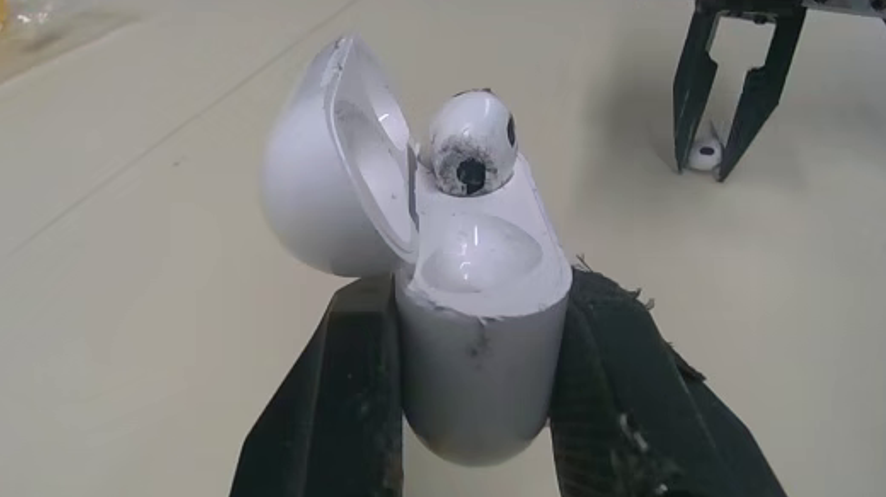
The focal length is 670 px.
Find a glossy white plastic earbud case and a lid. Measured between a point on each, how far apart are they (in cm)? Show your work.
Glossy white plastic earbud case: pixel (481, 276), depth: about 7.5 cm
Lid: pixel (338, 182), depth: about 7.6 cm
Difference across the image: about 1.9 cm
Depth difference = 7.6 - 7.5 = 0.1 cm
Total distance = sqrt(difference across the image^2 + depth difference^2) = sqrt(1.9^2 + 0.1^2) = 1.9 cm
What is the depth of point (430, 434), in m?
0.082
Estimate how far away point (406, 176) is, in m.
0.088
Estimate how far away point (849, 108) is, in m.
0.358
